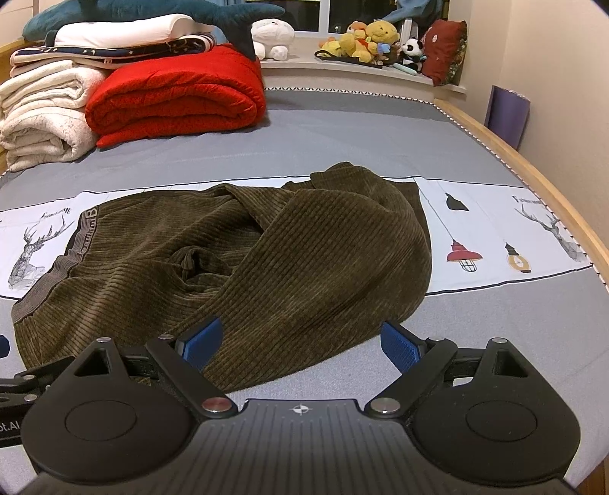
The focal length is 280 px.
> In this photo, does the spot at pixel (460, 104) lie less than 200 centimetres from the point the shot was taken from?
yep
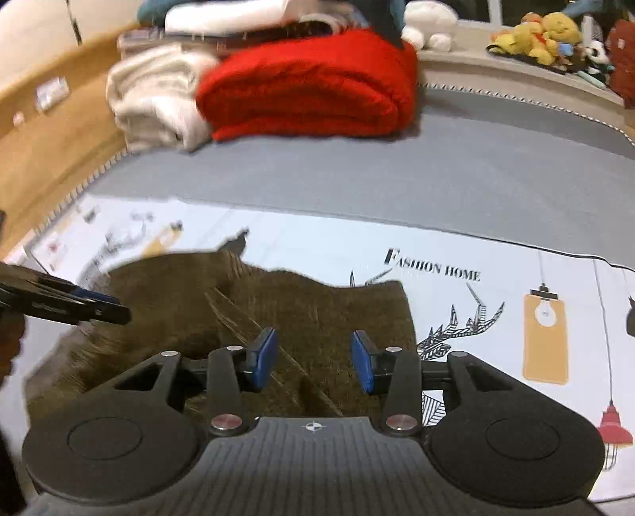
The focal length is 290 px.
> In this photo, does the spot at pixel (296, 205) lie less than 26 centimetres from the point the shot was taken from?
nope
